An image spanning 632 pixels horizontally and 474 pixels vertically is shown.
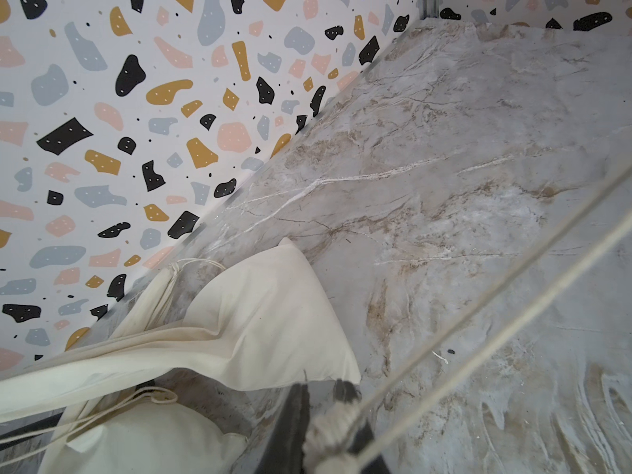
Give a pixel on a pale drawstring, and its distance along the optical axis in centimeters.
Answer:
(533, 307), 24.6 centimeters

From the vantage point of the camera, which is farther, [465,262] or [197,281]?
[197,281]

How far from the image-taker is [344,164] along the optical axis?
1.386ft

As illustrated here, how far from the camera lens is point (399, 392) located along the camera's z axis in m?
0.250

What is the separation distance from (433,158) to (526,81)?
0.572ft

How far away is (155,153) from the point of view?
1.372 feet

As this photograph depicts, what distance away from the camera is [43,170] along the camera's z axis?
0.344 m

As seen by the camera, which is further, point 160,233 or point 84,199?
point 160,233

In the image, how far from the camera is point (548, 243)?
0.268 meters

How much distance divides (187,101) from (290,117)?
0.192m

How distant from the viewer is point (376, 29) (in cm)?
56.8

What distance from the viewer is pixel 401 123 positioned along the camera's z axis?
0.425 m

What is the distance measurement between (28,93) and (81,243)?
0.609ft

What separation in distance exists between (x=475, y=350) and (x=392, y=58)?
50.1 cm

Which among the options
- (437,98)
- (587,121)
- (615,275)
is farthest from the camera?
(437,98)

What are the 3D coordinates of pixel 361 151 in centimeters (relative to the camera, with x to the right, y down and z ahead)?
(7.2, -12.7, 42.4)

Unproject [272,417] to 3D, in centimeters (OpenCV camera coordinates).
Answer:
(-4.6, 18.0, 27.8)

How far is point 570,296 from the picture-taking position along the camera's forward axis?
24.0 centimetres
